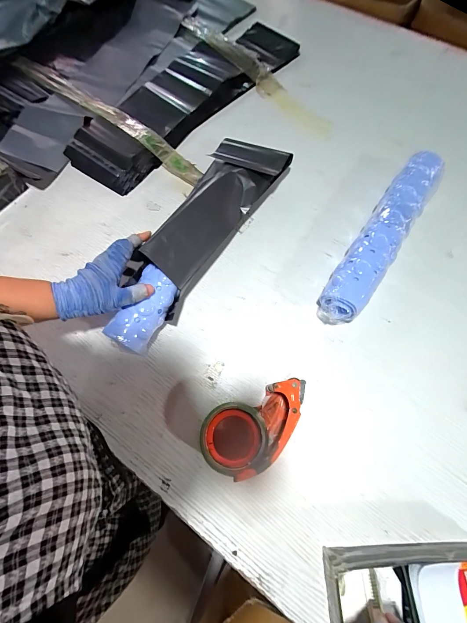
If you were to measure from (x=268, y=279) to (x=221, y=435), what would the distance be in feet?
0.89

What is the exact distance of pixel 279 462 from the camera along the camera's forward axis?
0.41 m

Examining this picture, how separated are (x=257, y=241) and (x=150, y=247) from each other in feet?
0.68

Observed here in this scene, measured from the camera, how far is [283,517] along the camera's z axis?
381 mm

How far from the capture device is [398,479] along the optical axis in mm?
396

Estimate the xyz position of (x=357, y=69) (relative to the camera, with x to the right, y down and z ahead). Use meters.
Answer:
(0.308, -0.600, 0.701)

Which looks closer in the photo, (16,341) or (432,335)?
(16,341)

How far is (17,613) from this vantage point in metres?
0.15

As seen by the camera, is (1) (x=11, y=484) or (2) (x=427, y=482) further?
(2) (x=427, y=482)

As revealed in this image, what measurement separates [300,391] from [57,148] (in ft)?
2.27

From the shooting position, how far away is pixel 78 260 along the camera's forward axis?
523mm

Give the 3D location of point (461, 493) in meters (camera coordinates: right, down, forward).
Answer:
(0.312, 0.250, 0.387)

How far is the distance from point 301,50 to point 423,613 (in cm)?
109.9

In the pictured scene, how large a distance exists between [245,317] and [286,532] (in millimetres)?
309

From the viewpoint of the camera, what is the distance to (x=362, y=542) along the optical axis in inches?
14.59

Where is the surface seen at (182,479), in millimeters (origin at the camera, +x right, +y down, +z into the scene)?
(-72, 237, 399)

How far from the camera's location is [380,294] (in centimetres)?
48.1

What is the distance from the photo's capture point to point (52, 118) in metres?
0.63

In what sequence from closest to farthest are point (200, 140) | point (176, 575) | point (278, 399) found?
point (278, 399) < point (200, 140) < point (176, 575)

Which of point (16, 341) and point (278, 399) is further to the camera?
point (278, 399)

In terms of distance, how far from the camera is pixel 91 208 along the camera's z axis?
0.56m

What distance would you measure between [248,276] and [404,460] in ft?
1.21

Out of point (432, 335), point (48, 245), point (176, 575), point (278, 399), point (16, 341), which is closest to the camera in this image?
point (16, 341)
